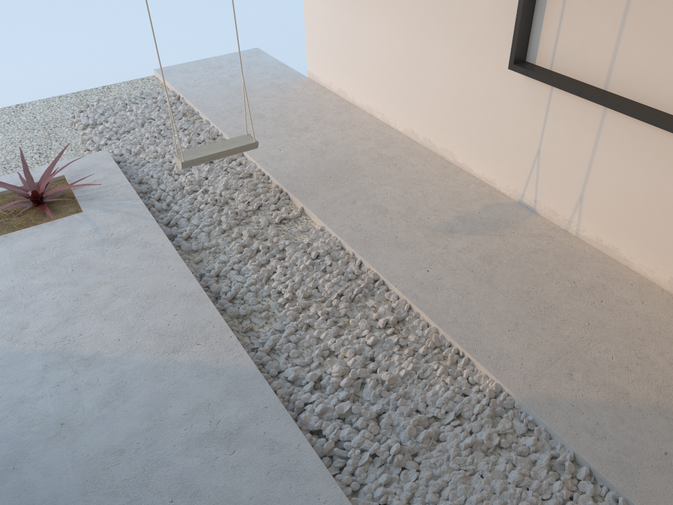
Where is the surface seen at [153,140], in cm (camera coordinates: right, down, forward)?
(-136, -83, 446)

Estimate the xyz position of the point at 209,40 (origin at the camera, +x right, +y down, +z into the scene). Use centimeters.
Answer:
(-184, -306, 882)

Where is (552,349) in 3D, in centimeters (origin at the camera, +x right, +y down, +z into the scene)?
(94, 42, 252)

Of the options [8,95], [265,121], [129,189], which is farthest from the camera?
[8,95]

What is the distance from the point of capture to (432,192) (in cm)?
366

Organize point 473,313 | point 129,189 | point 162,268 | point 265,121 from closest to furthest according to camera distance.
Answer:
point 473,313
point 162,268
point 129,189
point 265,121

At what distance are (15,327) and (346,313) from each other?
1529 mm

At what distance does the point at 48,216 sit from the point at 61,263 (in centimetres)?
57

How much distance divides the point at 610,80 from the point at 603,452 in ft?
5.47

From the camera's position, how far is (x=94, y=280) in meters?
2.94

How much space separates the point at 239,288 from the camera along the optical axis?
2961mm

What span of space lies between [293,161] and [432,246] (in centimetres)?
133

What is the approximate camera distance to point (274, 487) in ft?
6.36

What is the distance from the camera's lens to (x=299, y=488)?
1934 millimetres

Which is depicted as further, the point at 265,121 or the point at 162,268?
the point at 265,121

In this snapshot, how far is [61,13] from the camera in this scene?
10.3 meters

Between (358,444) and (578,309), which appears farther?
(578,309)

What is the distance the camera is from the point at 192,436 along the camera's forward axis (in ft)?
6.98

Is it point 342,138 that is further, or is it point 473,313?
point 342,138

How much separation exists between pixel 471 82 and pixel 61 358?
8.82ft

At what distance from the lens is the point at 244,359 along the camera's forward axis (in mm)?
2446

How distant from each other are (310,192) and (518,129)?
1.27 m

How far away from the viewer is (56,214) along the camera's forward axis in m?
3.51
